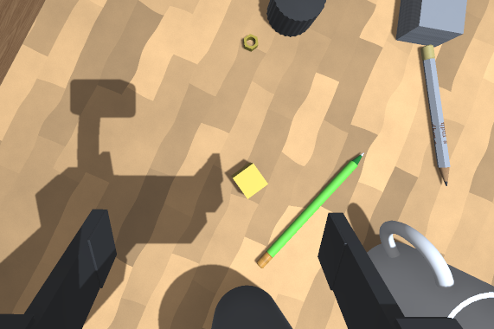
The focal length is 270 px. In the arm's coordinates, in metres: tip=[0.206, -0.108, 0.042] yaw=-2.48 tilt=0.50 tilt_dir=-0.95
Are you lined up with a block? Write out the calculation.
Block: at (249, 180)
Where the gripper would land: (215, 186)
Error right in the picture ≈ 0.028 m
Error up in the picture ≈ 0.008 m
Picture right, in the arm's axes = (cos(yaw), sin(yaw)) = (cos(-2.48), sin(-2.48)) = (-0.789, -0.614)
Picture up, in the arm's axes = (-sin(yaw), cos(yaw)) = (0.614, -0.789)
Move = error right × picture right + error up × picture up = 0.028 × (-0.789, -0.614) + 0.008 × (0.614, -0.789) = (-0.017, -0.024) m
Target = tip + move = (0.206, -0.108) + (-0.017, -0.024) = (0.189, -0.132) m
Distance to move = √((-0.017)² + (-0.024)²) = 0.029 m
Lined up (within 0.02 m)? 0.029 ≥ 0.02, so no
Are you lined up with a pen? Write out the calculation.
Pen: at (308, 212)
Where the gripper would land: (215, 186)
Error right in the picture ≈ 0.084 m
Error up in the picture ≈ -0.021 m
Picture right, in the arm's axes = (cos(yaw), sin(yaw)) = (cos(-2.48), sin(-2.48)) = (-0.789, -0.614)
Picture up, in the arm's axes = (-sin(yaw), cos(yaw)) = (0.614, -0.789)
Move = error right × picture right + error up × picture up = 0.084 × (-0.789, -0.614) + (-0.021) × (0.614, -0.789) = (-0.079, -0.035) m
Target = tip + move = (0.206, -0.108) + (-0.079, -0.035) = (0.127, -0.143) m
Distance to move = √((-0.079)² + (-0.035)²) = 0.086 m
Lined up (within 0.02 m)? 0.086 ≥ 0.02, so no
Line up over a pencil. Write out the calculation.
Pencil: at (436, 111)
Where the gripper would land: (215, 186)
Error right in the picture ≈ 0.206 m
Error up in the picture ≈ 0.074 m
Picture right, in the arm's axes = (cos(yaw), sin(yaw)) = (cos(-2.48), sin(-2.48)) = (-0.789, -0.614)
Picture up, in the arm's axes = (-sin(yaw), cos(yaw)) = (0.614, -0.789)
Move = error right × picture right + error up × picture up = 0.206 × (-0.789, -0.614) + 0.074 × (0.614, -0.789) = (-0.117, -0.185) m
Target = tip + move = (0.206, -0.108) + (-0.117, -0.185) = (0.089, -0.293) m
Distance to move = √((-0.117)² + (-0.185)²) = 0.219 m
Lined up already (within 0.02 m)? 0.219 ≥ 0.02, so no
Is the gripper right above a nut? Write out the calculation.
Nut: at (252, 38)
Where the gripper would land: (215, 186)
Error right in the picture ≈ 0.032 m
Error up in the picture ≈ 0.140 m
Picture right, in the arm's axes = (cos(yaw), sin(yaw)) = (cos(-2.48), sin(-2.48)) = (-0.789, -0.614)
Picture up, in the arm's axes = (-sin(yaw), cos(yaw)) = (0.614, -0.789)
Move = error right × picture right + error up × picture up = 0.032 × (-0.789, -0.614) + 0.140 × (0.614, -0.789) = (0.061, -0.130) m
Target = tip + move = (0.206, -0.108) + (0.061, -0.130) = (0.267, -0.238) m
Distance to move = √(0.061² + (-0.130)²) = 0.144 m
Lined up (within 0.02 m)? 0.144 ≥ 0.02, so no
